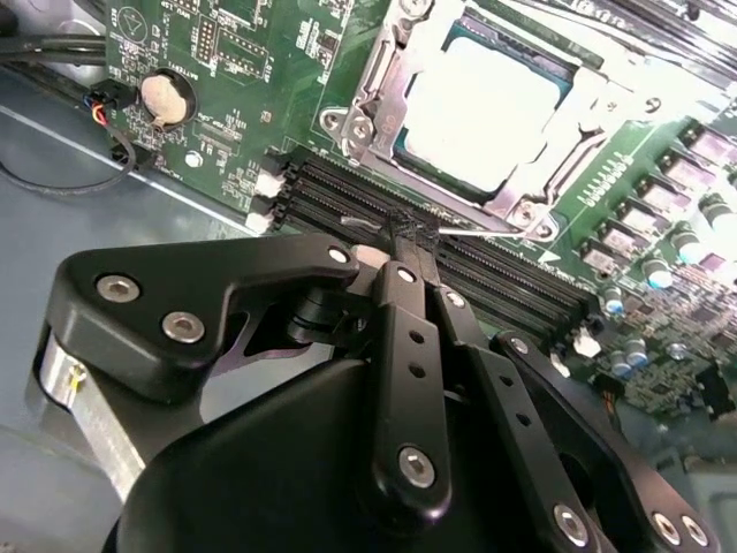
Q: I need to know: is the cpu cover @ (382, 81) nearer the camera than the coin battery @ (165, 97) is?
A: yes
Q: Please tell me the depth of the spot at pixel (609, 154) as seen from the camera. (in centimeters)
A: around 15.7 centimeters
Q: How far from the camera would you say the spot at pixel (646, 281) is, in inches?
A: around 7.2 inches
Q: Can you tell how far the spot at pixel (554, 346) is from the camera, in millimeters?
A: around 202 millimeters
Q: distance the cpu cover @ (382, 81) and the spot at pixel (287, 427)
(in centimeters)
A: around 12.6 centimeters
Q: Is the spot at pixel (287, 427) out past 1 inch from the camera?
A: yes
